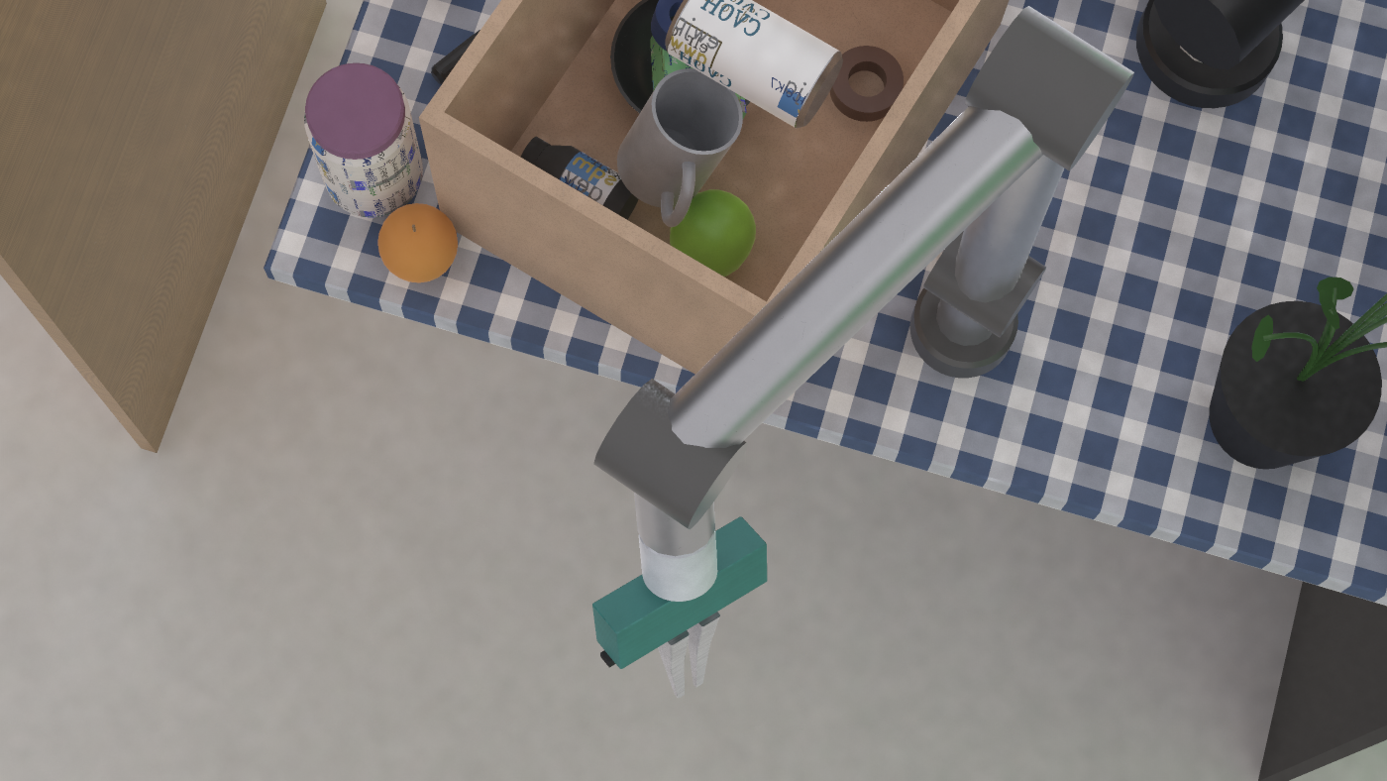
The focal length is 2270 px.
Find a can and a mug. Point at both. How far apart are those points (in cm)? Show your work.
Can: at (756, 55), depth ≈ 168.1 cm
Mug: at (690, 124), depth ≈ 180.1 cm
Difference in the image plane ≈ 6.1 cm
Depth difference = 180.1 - 168.1 = 12.0 cm
Total distance = √(difference in the image plane² + depth difference²) = √(6.1² + 12.0²) = 13.5 cm
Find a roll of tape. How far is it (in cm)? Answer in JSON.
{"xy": [874, 64], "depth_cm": 188.9}
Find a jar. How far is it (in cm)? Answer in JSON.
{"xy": [364, 140], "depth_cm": 173.1}
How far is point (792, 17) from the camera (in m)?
1.915
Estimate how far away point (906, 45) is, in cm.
191.1
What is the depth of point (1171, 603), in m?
2.659
